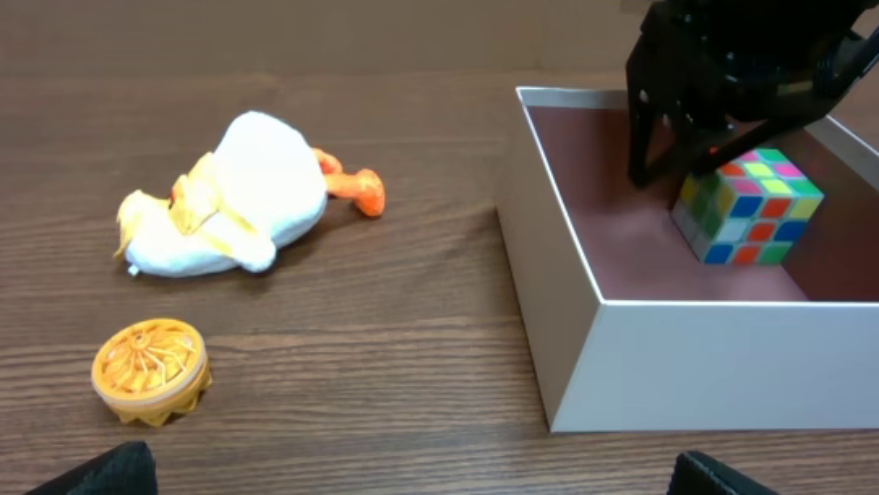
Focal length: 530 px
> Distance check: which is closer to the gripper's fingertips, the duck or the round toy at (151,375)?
round toy
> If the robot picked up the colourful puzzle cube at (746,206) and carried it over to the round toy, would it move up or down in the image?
down
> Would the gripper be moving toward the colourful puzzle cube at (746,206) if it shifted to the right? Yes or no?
Yes.
